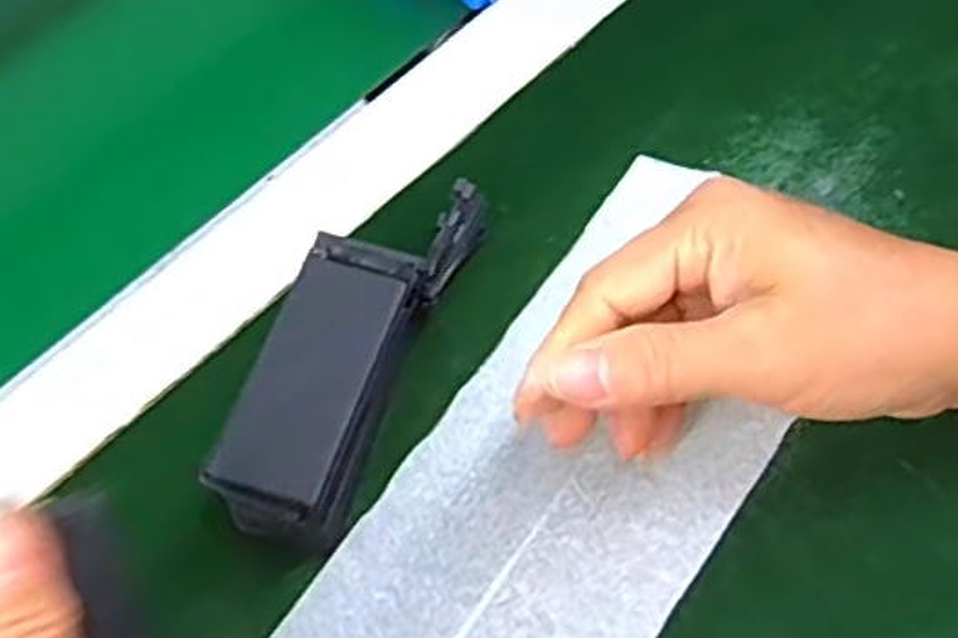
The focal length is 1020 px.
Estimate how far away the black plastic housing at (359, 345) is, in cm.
33.5
